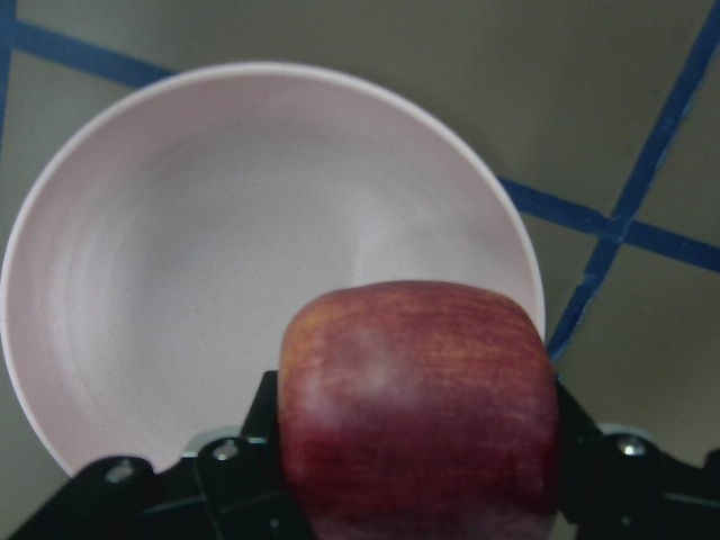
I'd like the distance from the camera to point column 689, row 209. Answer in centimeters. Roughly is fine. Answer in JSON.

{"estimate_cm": 21}

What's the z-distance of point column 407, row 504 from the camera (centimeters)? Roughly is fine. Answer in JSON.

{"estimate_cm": 11}

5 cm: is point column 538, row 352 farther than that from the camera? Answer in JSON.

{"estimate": true}

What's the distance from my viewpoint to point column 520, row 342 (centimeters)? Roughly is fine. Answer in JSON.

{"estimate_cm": 12}

